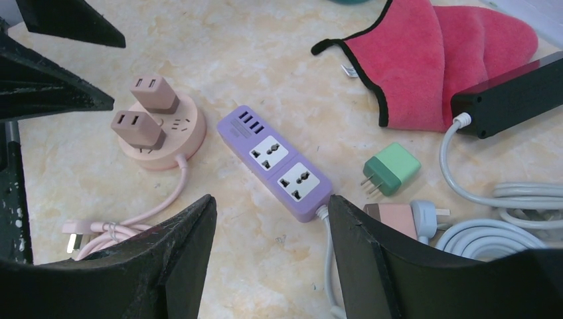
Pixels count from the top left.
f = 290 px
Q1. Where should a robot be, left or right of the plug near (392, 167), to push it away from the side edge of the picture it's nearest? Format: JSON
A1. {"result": "right"}

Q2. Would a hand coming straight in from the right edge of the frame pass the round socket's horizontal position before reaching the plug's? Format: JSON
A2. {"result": "no"}

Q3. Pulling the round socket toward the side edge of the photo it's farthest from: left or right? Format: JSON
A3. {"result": "right"}

